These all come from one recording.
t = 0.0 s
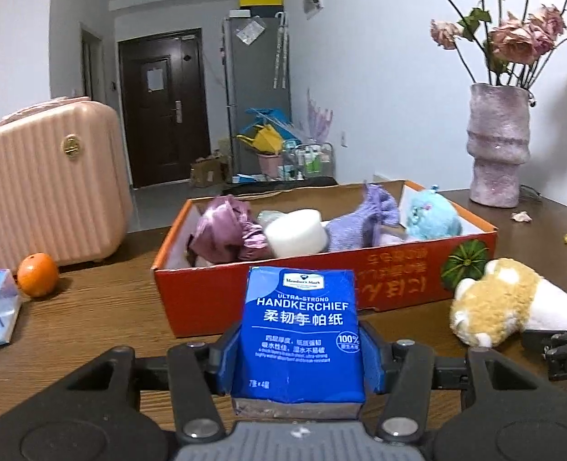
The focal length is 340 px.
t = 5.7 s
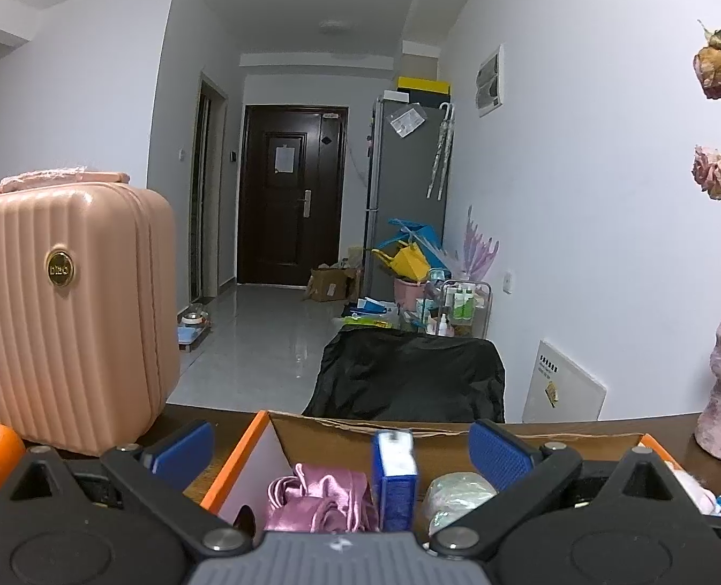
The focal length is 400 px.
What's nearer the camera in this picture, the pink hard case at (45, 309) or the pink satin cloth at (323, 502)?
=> the pink satin cloth
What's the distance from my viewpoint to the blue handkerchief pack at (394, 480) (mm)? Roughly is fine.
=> roughly 211 mm
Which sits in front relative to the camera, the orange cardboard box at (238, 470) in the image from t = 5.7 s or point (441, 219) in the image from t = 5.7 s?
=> the orange cardboard box at (238, 470) in the image from t = 5.7 s
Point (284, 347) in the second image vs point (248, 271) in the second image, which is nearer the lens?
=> point (284, 347) in the second image
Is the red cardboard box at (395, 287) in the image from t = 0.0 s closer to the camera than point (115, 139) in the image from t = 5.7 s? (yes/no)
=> yes
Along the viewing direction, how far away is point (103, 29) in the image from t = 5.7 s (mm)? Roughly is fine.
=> roughly 1922 mm
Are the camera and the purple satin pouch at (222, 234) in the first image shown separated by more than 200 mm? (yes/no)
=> yes
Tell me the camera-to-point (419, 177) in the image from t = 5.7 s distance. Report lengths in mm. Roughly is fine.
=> roughly 2787 mm
